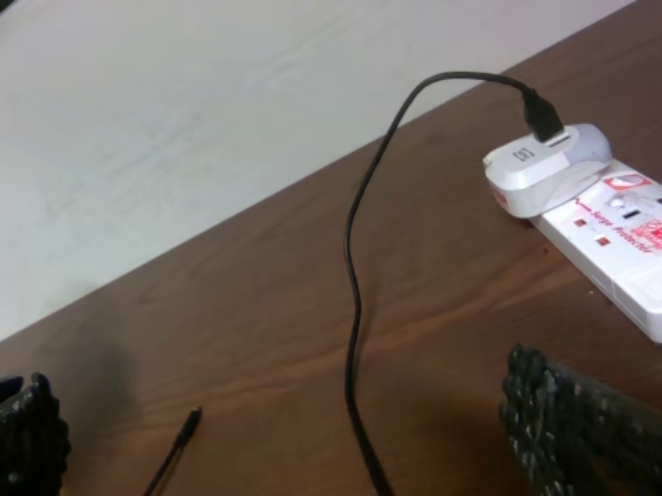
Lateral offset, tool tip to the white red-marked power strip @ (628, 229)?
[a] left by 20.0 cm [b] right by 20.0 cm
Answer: b
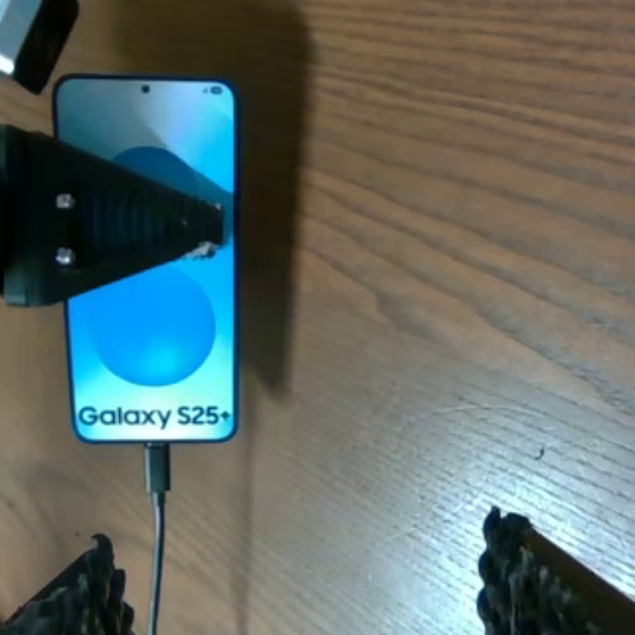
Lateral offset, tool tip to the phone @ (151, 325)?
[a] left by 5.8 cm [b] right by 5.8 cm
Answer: a
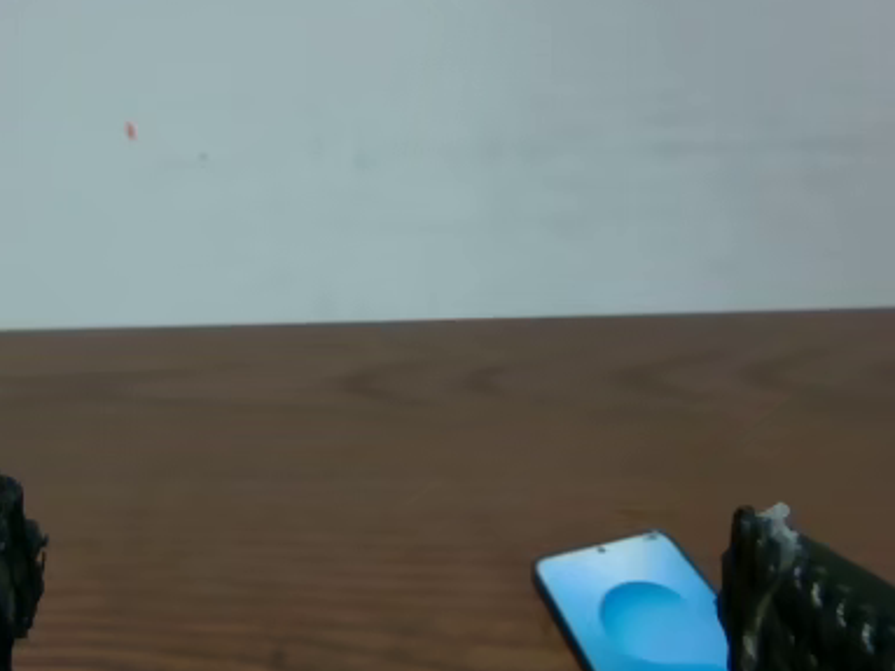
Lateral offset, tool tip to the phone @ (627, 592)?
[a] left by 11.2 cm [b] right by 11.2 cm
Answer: b
